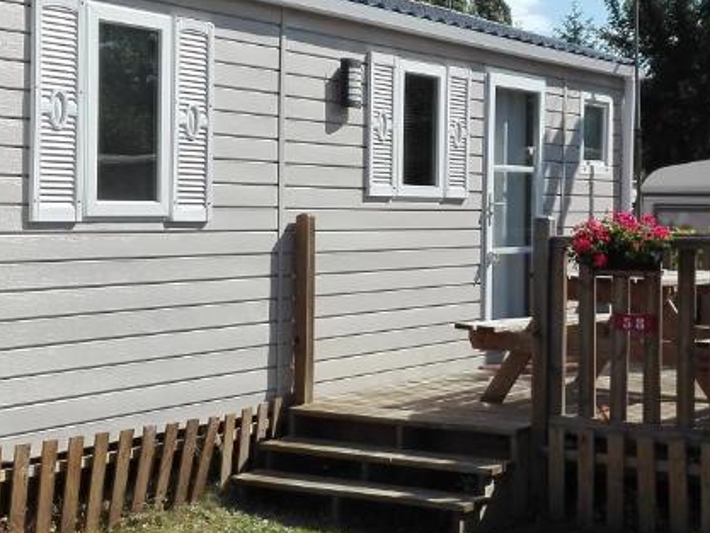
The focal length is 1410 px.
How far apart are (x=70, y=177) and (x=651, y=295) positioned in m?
2.92

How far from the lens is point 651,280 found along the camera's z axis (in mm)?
7018

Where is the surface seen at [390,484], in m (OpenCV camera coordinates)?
(0.19, 1.14, 7.44)

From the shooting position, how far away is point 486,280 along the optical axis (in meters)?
9.91

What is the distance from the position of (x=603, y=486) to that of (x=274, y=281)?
85.6 inches

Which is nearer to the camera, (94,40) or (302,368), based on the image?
(94,40)

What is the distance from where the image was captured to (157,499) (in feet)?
24.0

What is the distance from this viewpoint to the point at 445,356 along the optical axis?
959cm

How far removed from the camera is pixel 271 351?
26.7 feet

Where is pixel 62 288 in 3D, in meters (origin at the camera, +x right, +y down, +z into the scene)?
(-1.41, 0.11, 6.80)

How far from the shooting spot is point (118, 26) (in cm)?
706

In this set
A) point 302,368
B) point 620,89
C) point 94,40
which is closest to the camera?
point 94,40

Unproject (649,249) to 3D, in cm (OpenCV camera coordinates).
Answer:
(147, -9, 702)

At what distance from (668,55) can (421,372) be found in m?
11.9

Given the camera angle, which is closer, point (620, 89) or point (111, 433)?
point (111, 433)

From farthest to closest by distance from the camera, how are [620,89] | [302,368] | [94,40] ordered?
[620,89] → [302,368] → [94,40]

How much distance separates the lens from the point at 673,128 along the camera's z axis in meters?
20.0

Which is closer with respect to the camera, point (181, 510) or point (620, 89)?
point (181, 510)

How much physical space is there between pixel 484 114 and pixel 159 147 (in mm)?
3110

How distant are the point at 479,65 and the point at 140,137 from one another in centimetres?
321

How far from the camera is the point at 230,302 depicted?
25.8 ft

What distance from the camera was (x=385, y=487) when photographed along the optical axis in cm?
731

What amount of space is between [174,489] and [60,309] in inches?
49.8
